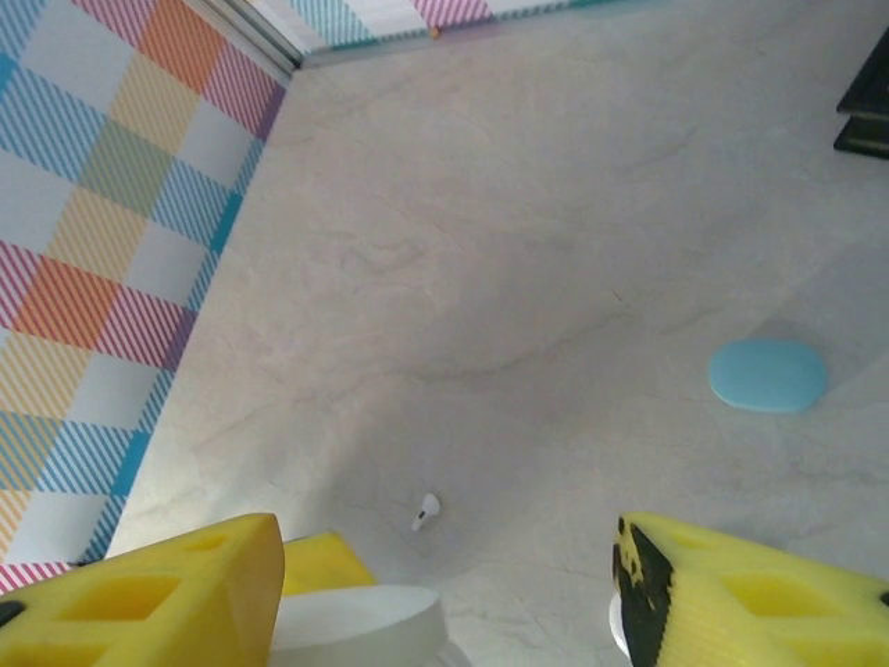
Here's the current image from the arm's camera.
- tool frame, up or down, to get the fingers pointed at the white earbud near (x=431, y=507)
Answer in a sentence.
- To aim directly at the white earbud near (x=431, y=507), the end effector must shift, in its own frame, down.
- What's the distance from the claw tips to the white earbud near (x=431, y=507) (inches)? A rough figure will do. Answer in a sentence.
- The distance separating the white earbud near (x=431, y=507) from the fingertips is 13 in.
